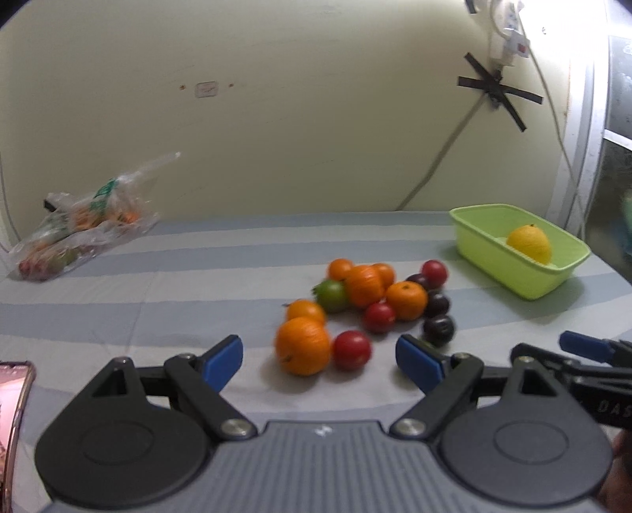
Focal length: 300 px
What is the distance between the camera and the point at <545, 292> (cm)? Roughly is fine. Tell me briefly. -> The point at <545, 292> lies at roughly 26 centimetres from the camera.
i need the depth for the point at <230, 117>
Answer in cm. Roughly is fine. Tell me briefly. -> The point at <230, 117> is at a depth of 39 centimetres.
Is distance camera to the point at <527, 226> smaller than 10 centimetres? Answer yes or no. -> No
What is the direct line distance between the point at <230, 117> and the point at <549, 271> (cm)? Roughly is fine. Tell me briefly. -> The real-world distance between the point at <230, 117> and the point at <549, 271> is approximately 46 centimetres.
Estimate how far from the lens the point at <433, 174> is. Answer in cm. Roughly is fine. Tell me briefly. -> Seen from the camera, the point at <433, 174> lies at a depth of 49 centimetres.
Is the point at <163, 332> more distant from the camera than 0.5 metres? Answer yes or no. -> No
